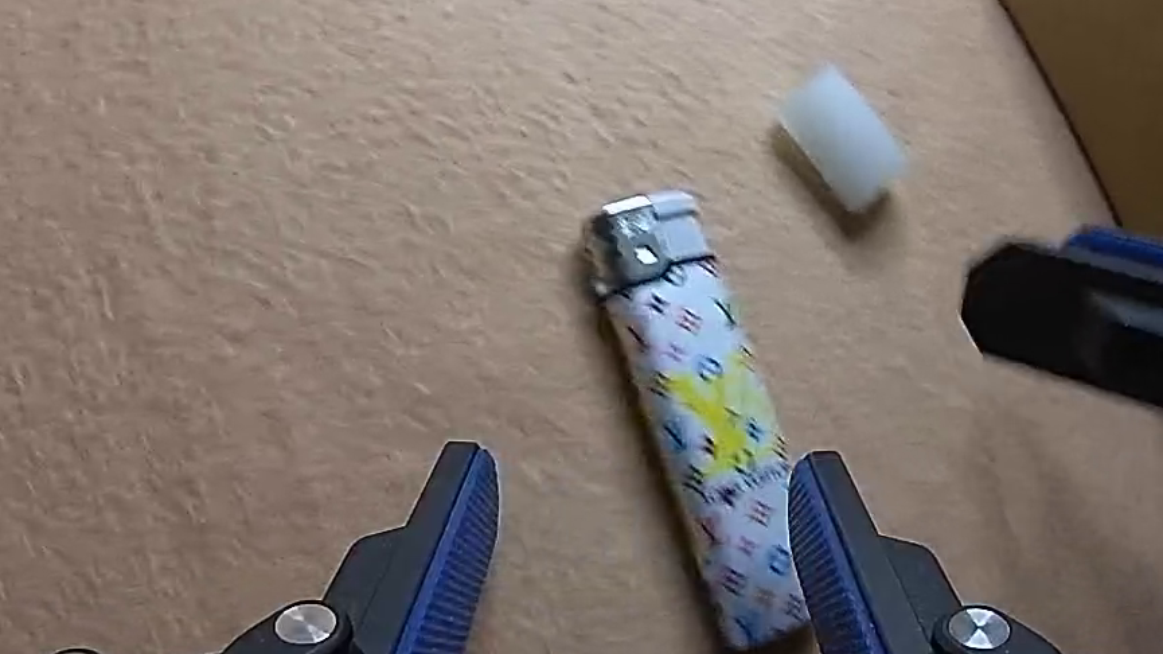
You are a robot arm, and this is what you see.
(1) To put the small white cap at (836,128) at the image centre by turning the camera, should the camera turn right or left?
Solution: Right
(2) If the small white cap at (836,128) gets towed away from the middle of the image, which side goes last, left or right?
Solution: Left
